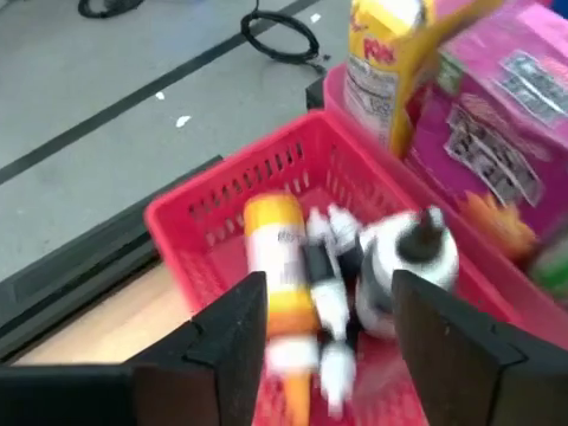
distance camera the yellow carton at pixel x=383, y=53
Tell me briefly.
6.0 inches.
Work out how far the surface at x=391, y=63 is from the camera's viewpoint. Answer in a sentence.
It's 6.0 inches away.
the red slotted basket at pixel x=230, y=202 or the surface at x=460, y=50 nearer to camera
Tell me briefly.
Going with the surface at x=460, y=50.
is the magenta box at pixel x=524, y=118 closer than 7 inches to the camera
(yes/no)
Yes
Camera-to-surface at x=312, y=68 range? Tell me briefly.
Roughly 56.0 inches from the viewpoint.
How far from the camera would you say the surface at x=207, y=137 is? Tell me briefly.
Around 52.3 inches.
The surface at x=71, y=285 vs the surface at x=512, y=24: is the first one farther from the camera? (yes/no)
Yes
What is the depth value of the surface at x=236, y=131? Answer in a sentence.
I'd estimate 52.2 inches.
